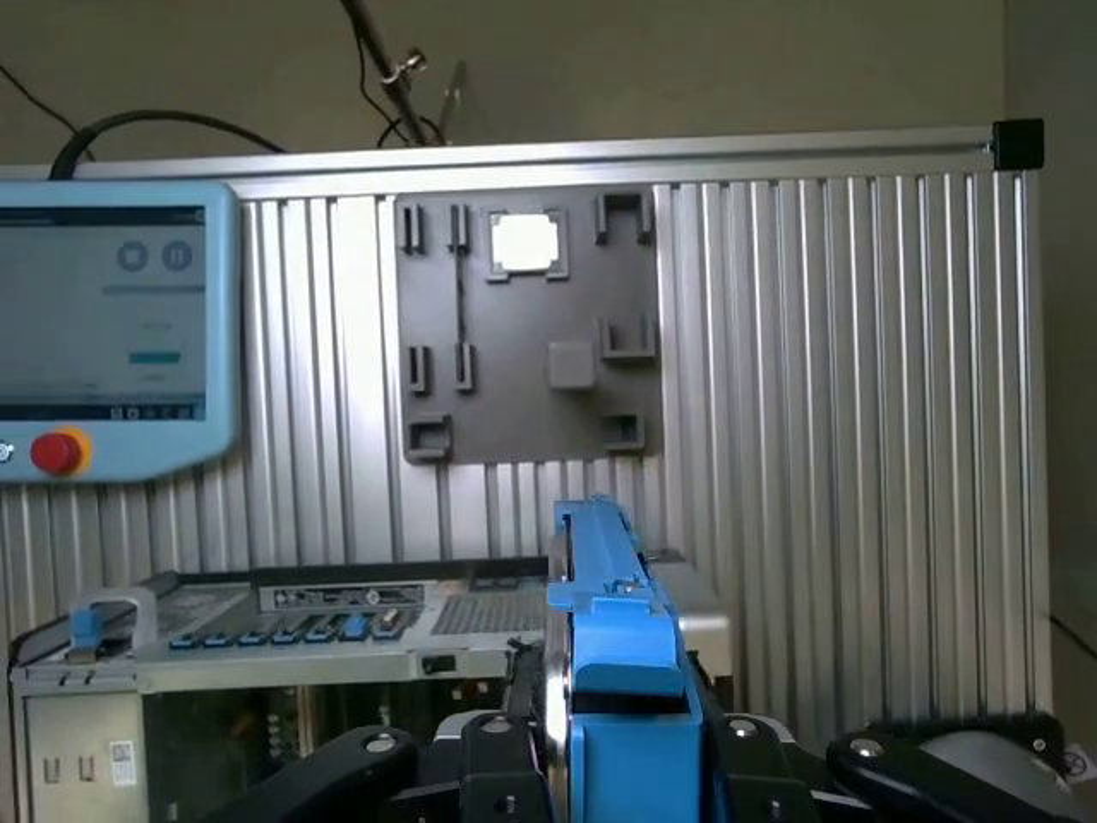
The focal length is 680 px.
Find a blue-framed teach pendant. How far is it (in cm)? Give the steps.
Pixel: (103, 326)
Endpoints: (119, 182), (119, 480)
Apparent size = 480 - 182 = 298 px
Actual size ≈ 22.6 cm
Depth = focal length * actual size / apparent size = 680 * 22.6 / 298 = 51.6 cm
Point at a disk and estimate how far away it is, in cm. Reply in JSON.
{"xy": [619, 669], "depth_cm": 10.0}
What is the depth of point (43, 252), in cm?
51.0
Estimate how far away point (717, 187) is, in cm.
54.5
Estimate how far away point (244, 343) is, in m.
0.545
